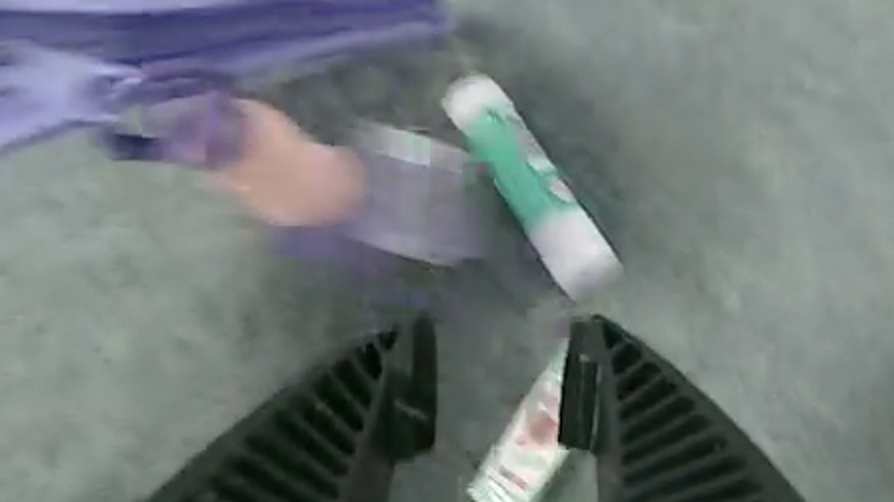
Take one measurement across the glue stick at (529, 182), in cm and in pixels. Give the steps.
True span ≈ 2.1 cm
Endpoints: (504, 200), (555, 165)
Apparent span = √((555 - 504)² + (200 - 165)²) = 62 px
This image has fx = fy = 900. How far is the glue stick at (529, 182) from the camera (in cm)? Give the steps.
Distance from the camera = focal length × true span / apparent span = 900 × 2.1 / 62 = 30.5 cm
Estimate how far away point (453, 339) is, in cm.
29.8
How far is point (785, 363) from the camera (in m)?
0.277
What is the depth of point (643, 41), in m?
0.342
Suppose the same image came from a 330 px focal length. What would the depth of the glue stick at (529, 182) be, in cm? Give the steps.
Distance from the camera = focal length × true span / apparent span = 330 × 2.1 / 62 = 11.2 cm
